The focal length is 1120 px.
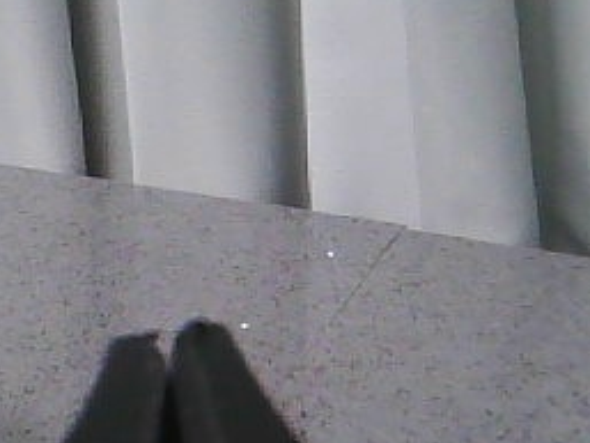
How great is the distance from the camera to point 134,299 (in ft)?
1.848

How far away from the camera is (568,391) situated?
0.495 metres

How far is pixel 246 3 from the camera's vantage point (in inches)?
25.54

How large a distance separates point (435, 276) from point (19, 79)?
29.5 cm

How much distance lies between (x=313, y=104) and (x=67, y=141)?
0.570 ft

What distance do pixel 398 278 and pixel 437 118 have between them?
0.304 ft

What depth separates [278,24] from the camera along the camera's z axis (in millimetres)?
660

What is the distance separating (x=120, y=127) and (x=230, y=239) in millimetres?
143

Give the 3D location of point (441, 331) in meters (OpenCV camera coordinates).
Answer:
(0.067, 0.050, 0.538)

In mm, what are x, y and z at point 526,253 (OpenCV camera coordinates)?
(121, 16, 613)

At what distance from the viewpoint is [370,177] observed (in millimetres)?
650

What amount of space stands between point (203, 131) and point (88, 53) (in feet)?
0.323

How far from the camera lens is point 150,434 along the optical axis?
0.299ft

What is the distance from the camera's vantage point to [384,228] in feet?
2.098

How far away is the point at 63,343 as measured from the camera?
0.523m

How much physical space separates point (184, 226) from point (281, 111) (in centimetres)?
9.4

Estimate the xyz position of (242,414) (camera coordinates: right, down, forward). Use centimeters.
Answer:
(-0.4, 1.6, 9.4)

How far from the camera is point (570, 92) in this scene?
627 millimetres
